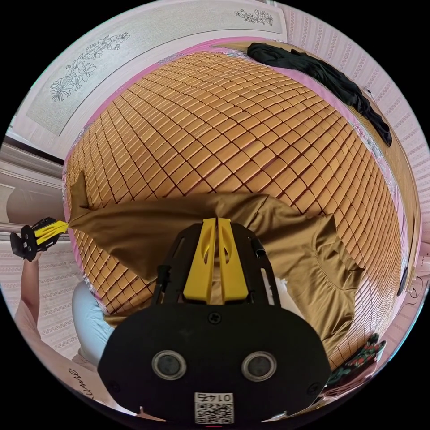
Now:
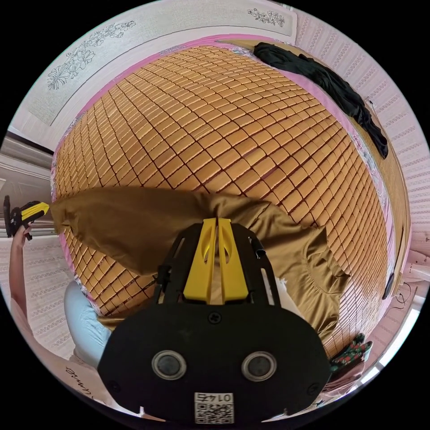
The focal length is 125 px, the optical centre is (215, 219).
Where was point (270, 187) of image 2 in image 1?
[271, 176]
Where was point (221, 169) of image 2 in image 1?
[221, 162]
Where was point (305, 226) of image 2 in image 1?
[310, 216]
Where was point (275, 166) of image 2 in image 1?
[275, 157]
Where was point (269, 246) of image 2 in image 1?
[273, 239]
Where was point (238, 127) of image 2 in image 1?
[236, 123]
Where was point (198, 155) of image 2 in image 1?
[198, 152]
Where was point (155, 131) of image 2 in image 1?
[158, 133]
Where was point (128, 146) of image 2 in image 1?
[134, 149]
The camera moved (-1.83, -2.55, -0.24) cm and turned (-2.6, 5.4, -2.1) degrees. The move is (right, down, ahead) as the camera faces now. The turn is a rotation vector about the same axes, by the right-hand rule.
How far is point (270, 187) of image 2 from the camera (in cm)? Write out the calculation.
Same point in image 1: (271, 176)
Lens distortion: too large to triangulate
Estimated depth ≈ 23.7 cm
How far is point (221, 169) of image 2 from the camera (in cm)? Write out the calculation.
Same point in image 1: (221, 162)
Lens distortion: small
Without the rotation = (221, 162) rotated by (2.6, -5.4, 2.1) degrees = (211, 155)
Shift in y = 155 - 169 = -14 px
Pixels from centre = 155 - 219 = -64 px
Depth = (focal length · move down - pixels from centre · move ahead) / shift = (125 · (-2.55) - (-64) · (-0.24)) / (-14) = (-318.75 - 15.36) / (-14) = -334.11 / (-14) = 23.9 cm
